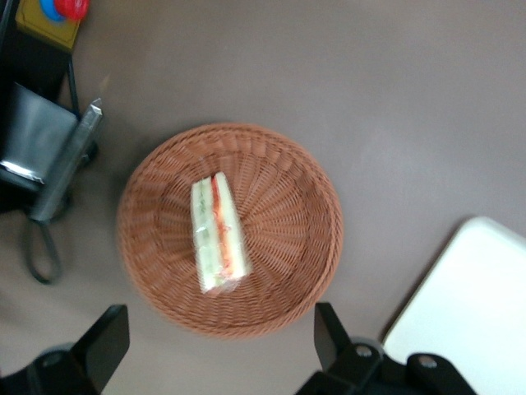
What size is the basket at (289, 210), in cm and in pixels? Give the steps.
Physical size ≈ 28.8 cm
Opposite edges: (118, 230), (342, 230)
Size in pixels = 342 - 118 = 224 px
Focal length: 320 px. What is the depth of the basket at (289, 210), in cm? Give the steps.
Distance = focal length × physical size / size in pixels = 320 × 28.8 / 224 = 41.1 cm
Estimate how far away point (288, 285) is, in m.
0.47
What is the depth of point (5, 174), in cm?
36.5
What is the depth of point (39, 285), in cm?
47.2
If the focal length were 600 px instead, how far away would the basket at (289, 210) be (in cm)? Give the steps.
Distance = focal length × physical size / size in pixels = 600 × 28.8 / 224 = 77.1 cm
